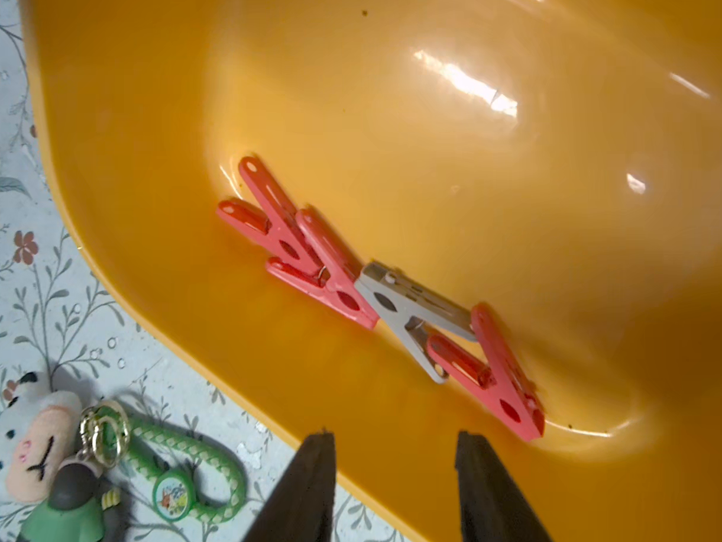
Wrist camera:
<question>If the picture were gradually cropped from its left side, which of the grey plastic clothespin at pixel x=408, y=306 or the small red plastic clothespin at pixel x=270, y=227 would survive longer?</question>
<answer>the grey plastic clothespin</answer>
<question>If the small red plastic clothespin at pixel x=270, y=227 and the grey plastic clothespin at pixel x=408, y=306 traded places in a tray, with the grey plastic clothespin at pixel x=408, y=306 moving to where the small red plastic clothespin at pixel x=270, y=227 is, which way in the image would the grey plastic clothespin at pixel x=408, y=306 move, left or right?</question>
<answer>left</answer>
